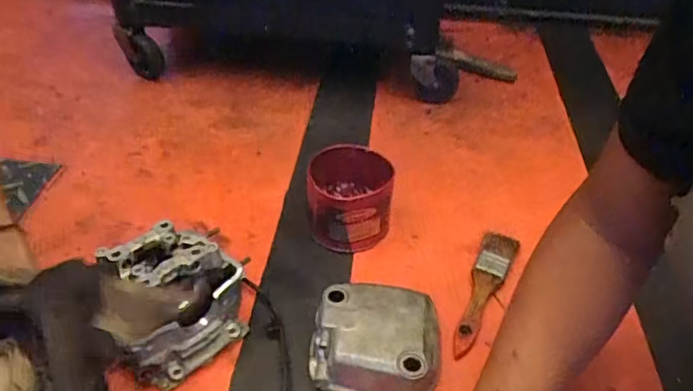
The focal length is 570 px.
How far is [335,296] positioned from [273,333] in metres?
0.075

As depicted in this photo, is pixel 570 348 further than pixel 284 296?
No

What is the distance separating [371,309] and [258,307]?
5.23 inches

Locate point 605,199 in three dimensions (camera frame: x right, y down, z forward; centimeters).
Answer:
(20.7, 0.3, 45.3)

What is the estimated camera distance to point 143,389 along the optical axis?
0.519 metres

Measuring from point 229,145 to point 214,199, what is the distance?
145 mm

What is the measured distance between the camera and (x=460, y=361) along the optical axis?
1.801ft

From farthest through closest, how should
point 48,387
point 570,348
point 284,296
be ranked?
point 284,296 → point 570,348 → point 48,387

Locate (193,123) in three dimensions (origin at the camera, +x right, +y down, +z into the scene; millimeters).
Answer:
(-230, -109, 859)

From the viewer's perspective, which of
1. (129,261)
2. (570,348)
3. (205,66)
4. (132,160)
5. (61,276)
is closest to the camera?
(61,276)

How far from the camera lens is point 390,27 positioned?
0.934 meters

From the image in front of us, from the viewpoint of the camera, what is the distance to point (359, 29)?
89.8cm

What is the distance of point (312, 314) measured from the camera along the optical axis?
1.921ft

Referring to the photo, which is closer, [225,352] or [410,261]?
[225,352]

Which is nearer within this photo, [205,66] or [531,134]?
[531,134]

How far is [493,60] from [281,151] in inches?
19.50

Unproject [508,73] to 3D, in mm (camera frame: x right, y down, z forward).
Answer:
(311, -233, 1090)

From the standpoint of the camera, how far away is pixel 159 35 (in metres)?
1.095

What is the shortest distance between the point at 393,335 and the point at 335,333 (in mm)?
52

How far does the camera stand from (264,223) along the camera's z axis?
2.291ft

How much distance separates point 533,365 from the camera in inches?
16.95

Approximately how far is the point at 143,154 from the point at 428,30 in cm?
50.4

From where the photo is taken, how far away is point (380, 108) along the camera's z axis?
919 millimetres
